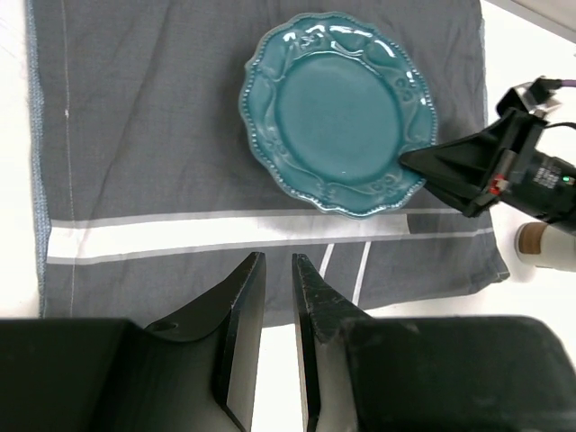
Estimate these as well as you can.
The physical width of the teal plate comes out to 8 inches.
